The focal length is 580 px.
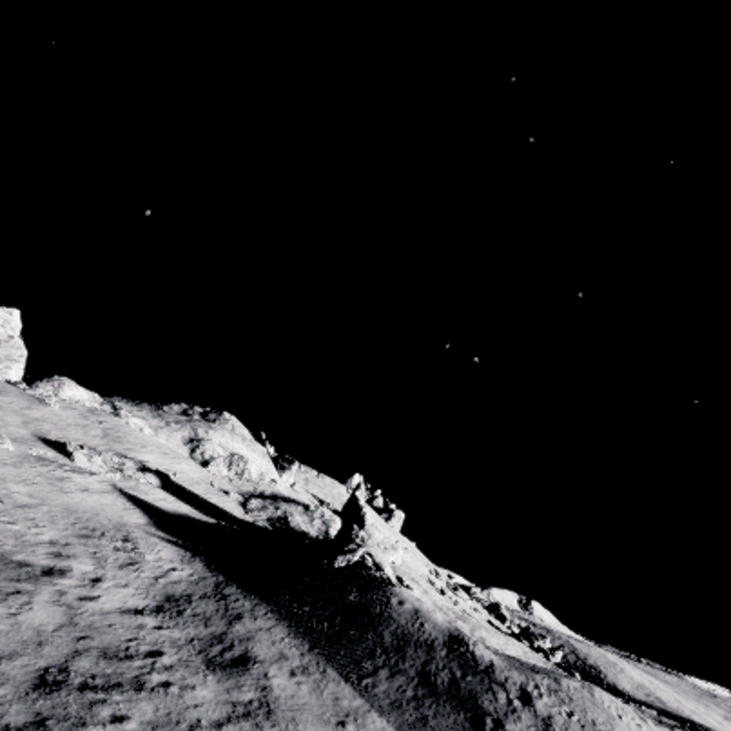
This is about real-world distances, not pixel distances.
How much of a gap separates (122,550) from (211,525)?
841cm

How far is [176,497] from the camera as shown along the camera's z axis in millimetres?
30302

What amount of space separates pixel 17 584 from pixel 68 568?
2694 millimetres

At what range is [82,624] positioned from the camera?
12.6 m

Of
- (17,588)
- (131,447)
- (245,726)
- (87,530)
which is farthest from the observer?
(131,447)

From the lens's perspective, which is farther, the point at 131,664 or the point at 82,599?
the point at 82,599

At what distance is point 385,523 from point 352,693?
60818mm

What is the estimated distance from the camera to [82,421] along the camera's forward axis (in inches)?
1370

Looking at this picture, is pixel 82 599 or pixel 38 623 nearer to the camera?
pixel 38 623

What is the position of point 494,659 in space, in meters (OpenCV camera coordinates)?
(4.10, 9.71, 18.86)

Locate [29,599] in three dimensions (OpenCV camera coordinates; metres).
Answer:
(-8.08, 5.69, 12.64)

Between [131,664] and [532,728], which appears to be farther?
[532,728]

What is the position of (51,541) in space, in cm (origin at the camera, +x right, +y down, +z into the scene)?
(-1016, 576, 1720)

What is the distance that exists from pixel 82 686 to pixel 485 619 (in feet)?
174

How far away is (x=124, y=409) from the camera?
43.3m

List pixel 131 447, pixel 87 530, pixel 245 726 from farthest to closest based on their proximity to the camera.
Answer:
1. pixel 131 447
2. pixel 87 530
3. pixel 245 726

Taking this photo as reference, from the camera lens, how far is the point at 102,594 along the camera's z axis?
49.5ft

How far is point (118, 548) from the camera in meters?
19.6

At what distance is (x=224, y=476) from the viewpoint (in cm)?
4073

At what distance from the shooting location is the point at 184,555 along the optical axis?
71.2ft

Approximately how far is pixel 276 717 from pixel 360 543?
43.4 ft

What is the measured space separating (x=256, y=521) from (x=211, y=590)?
15.7m

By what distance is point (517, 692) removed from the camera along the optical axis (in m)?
17.1
